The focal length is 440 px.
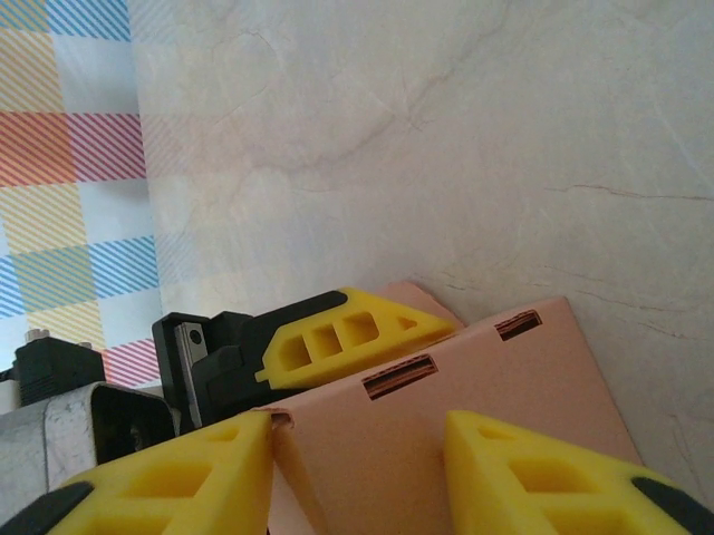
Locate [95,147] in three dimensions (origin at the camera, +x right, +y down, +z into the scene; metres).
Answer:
(-0.337, -0.160, 0.572)

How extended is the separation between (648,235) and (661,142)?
0.96 inches

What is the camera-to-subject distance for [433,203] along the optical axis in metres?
0.18

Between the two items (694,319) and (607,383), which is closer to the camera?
(694,319)

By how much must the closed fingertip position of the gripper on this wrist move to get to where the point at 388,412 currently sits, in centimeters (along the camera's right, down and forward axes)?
(0.7, -0.3, 0.6)

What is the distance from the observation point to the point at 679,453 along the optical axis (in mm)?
122

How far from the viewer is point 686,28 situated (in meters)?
0.10

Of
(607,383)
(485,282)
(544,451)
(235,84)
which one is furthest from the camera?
(235,84)

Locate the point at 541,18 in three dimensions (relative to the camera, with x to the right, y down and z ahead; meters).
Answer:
(0.057, -0.075, 0.130)

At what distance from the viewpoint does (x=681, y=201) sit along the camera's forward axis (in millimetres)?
111

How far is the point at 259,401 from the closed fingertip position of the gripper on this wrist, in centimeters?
6.4

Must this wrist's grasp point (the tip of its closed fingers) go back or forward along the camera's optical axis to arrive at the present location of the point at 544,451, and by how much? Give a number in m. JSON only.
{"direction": "back", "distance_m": 0.021}

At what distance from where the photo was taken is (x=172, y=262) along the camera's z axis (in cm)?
53.6

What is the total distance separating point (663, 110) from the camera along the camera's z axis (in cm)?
11.0

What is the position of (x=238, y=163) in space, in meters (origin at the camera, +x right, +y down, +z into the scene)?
(-0.084, -0.079, 0.325)

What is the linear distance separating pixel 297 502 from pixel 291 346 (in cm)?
6.1

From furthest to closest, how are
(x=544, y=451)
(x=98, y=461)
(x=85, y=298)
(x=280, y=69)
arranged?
(x=85, y=298) → (x=280, y=69) → (x=98, y=461) → (x=544, y=451)

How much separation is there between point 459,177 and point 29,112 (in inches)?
22.59

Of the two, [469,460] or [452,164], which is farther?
[452,164]

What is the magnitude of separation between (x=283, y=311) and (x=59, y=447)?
0.245 ft

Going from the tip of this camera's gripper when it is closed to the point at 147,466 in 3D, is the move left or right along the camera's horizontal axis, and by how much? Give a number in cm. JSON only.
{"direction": "left", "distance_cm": 3.4}

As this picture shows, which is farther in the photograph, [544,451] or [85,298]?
[85,298]

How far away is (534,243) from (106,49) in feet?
1.98

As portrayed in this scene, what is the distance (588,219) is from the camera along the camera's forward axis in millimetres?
130

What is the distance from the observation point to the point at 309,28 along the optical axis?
0.732 ft

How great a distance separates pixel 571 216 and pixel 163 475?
127 mm

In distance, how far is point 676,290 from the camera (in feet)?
0.38
